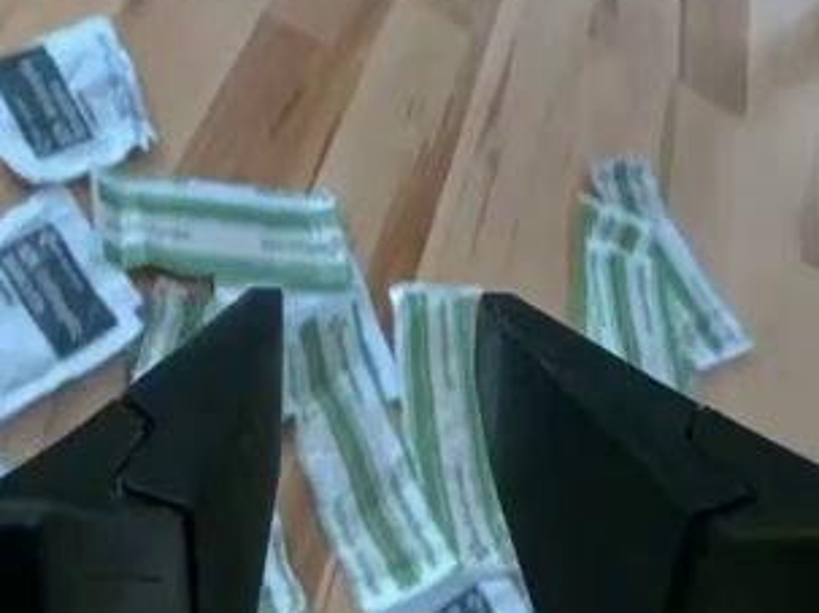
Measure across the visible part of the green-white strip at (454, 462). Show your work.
Actual span: about 8.6 cm
Endpoints: (430, 286), (468, 564)
Apparent span = sqrt((468 - 430)^2 + (564 - 286)^2) = 281 px
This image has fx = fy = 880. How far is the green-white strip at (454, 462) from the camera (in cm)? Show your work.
Depth = focal length * actual span / apparent span = 880 * 8.6 / 281 = 26.9 cm
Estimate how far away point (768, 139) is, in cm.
41.1
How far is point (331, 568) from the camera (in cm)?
23.7
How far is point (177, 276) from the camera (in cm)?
26.2
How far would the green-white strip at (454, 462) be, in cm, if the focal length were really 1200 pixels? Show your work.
Depth = focal length * actual span / apparent span = 1200 * 8.6 / 281 = 36.7 cm
